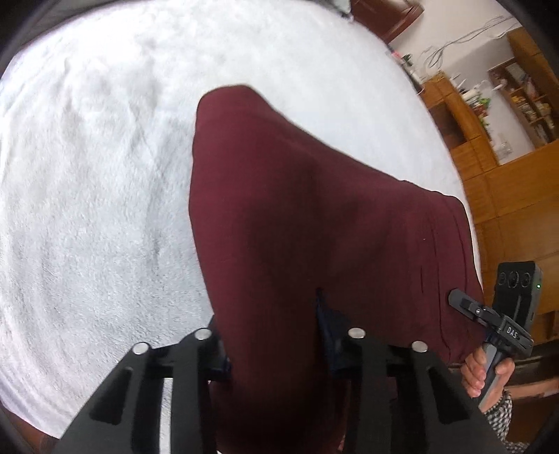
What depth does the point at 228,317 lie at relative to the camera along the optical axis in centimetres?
8.7

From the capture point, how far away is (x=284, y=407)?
7.8 centimetres

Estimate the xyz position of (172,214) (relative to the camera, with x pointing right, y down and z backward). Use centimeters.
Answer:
(-7.4, -1.5, -13.5)

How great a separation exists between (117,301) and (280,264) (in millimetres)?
104

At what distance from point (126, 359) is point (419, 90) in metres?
2.229

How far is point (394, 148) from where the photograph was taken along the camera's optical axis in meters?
0.348

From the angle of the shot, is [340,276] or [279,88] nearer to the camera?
[340,276]

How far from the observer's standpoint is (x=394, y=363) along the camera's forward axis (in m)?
0.066

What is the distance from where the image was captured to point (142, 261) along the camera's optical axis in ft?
0.381

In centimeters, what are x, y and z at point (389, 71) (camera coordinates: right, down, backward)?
(46.4, -69.7, -61.2)

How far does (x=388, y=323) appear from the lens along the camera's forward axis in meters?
0.156

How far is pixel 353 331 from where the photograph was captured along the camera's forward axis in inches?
3.29

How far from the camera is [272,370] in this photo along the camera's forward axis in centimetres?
8.1

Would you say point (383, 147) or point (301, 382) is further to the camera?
point (383, 147)

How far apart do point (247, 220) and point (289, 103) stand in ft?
0.725

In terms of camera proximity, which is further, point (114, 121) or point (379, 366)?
point (114, 121)

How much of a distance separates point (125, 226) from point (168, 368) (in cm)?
9.7
